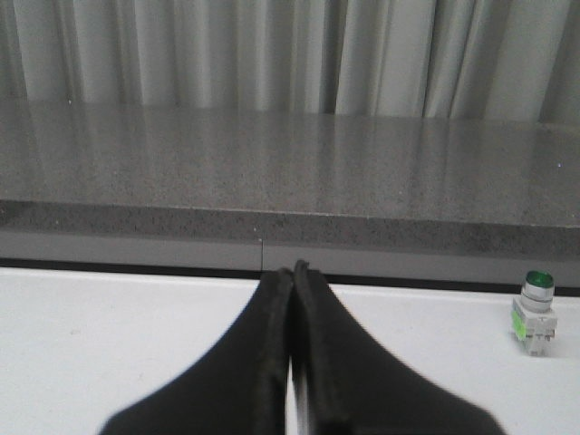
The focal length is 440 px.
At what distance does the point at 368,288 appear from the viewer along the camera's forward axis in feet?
1.844

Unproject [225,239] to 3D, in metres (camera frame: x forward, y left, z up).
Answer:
(0.558, 0.082, -0.053)

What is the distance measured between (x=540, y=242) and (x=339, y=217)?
235 millimetres

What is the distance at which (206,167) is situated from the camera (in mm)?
700

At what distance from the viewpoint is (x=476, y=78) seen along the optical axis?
107.3 centimetres

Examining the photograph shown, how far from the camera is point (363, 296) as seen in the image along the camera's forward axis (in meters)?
0.546

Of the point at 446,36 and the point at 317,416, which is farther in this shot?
the point at 446,36

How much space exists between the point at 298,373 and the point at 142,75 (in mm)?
1143

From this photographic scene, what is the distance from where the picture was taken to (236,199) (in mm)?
574

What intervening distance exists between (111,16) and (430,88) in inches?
31.85

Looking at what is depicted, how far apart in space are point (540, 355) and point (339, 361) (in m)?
0.469

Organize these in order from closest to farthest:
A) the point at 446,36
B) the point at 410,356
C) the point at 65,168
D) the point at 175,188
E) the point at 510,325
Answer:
the point at 410,356 → the point at 510,325 → the point at 175,188 → the point at 65,168 → the point at 446,36

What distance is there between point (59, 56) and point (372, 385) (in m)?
1.310

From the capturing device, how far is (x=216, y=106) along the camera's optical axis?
1.141 meters

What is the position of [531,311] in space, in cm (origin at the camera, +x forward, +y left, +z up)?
(44.0, -23.6, -11.2)

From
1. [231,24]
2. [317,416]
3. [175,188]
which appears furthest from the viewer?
[231,24]

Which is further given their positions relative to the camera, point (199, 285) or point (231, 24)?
point (231, 24)

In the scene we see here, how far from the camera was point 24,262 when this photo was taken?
0.595m

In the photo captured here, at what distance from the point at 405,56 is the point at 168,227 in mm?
739

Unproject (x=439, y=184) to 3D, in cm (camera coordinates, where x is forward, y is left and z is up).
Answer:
(63.9, -21.3, 1.9)

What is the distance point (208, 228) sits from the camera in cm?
55.2

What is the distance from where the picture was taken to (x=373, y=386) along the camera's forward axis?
6.6 centimetres

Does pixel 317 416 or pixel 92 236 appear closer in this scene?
pixel 317 416
